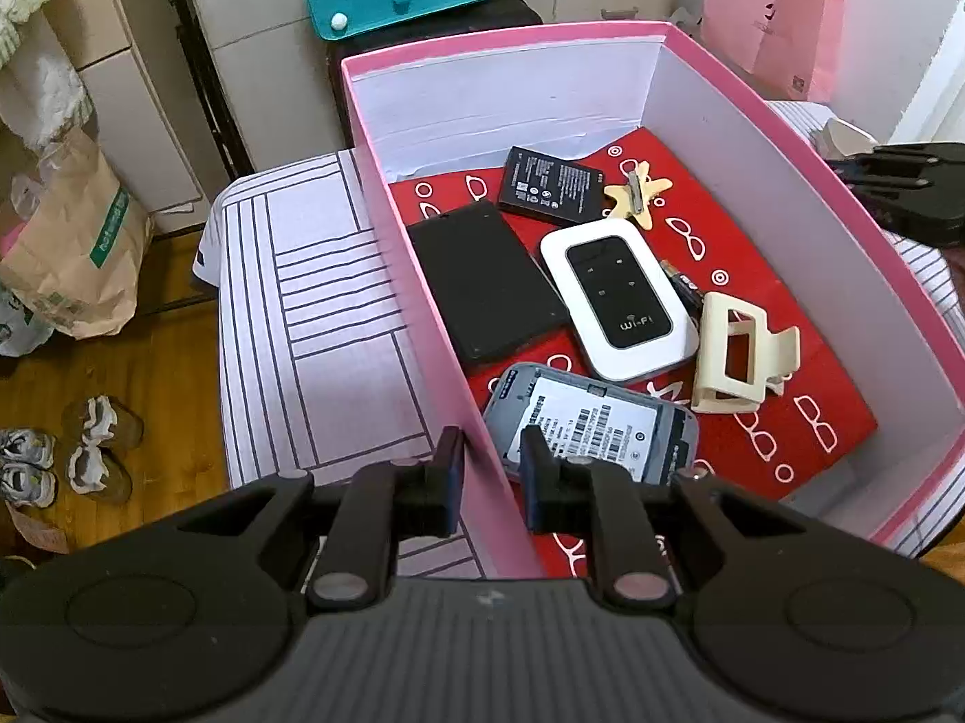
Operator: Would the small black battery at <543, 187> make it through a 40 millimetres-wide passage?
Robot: No.
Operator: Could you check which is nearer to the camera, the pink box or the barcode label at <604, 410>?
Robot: It looks like the barcode label is nearer.
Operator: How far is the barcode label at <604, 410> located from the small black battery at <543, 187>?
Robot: I get 148 millimetres.
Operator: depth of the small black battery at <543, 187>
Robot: Somewhere near 315 millimetres.
